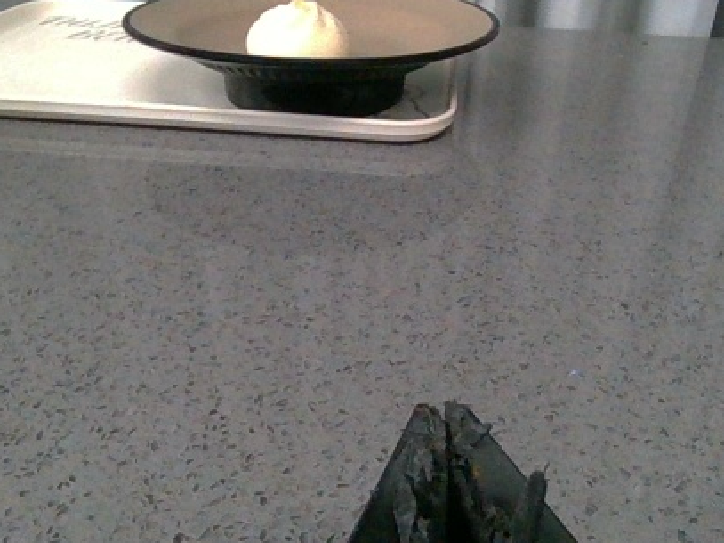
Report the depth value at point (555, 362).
Roughly 23.0 centimetres from the viewpoint.
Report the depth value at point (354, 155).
Roughly 37.6 centimetres from the viewpoint.
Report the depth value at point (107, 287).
Roughly 26.4 centimetres from the viewpoint.
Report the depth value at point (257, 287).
Roughly 26.5 centimetres from the viewpoint.
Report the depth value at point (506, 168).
Roughly 36.7 centimetres from the viewpoint.
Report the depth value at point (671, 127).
Roughly 42.6 centimetres from the viewpoint.
